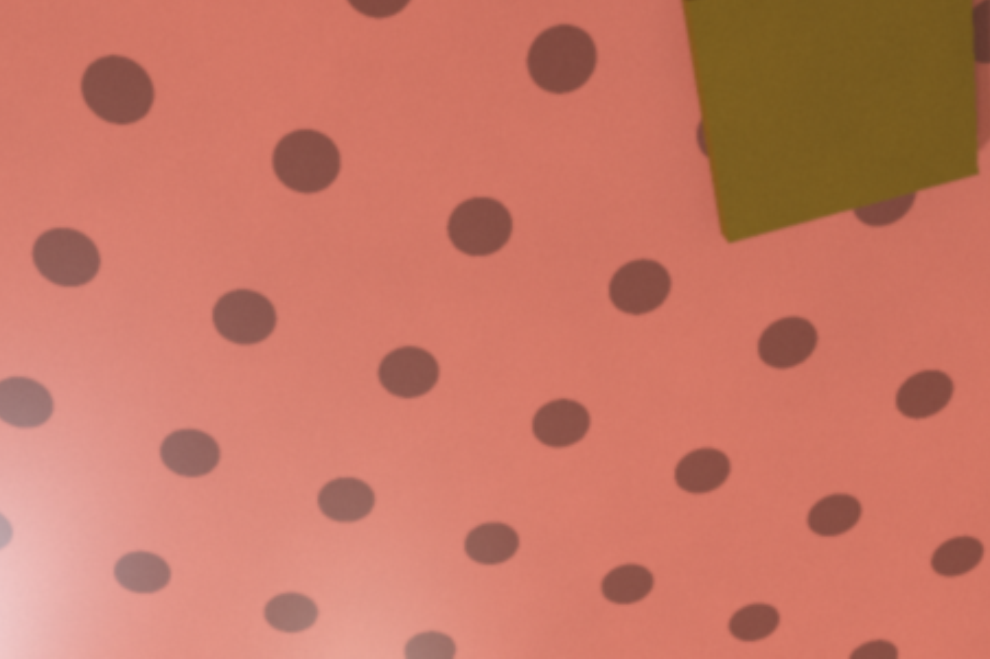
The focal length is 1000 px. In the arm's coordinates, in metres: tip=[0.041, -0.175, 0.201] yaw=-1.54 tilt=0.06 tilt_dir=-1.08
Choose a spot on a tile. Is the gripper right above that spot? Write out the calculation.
Tile: at (837, 77)
Where the gripper would land: (444, 169)
Error right in the picture ≈ 0.070 m
Error up in the picture ≈ 0.018 m
Picture right, in the arm's axes = (cos(yaw), sin(yaw)) = (cos(-1.54), sin(-1.54)) = (0.031, -1.000)
Picture up, in the arm's axes = (-sin(yaw), cos(yaw)) = (1.000, 0.031)
Move = error right · picture right + error up · picture up = 0.070 · (0.031, -1.000) + 0.018 · (1.000, 0.031) = (0.020, -0.069) m
New position = tip + move = (0.041, -0.175) + (0.020, -0.069) = (0.061, -0.244) m
Distance to move = √(0.020² + (-0.069)²) = 0.072 m
Lined up (within 0.02 m)? 0.072 ≥ 0.02, so no
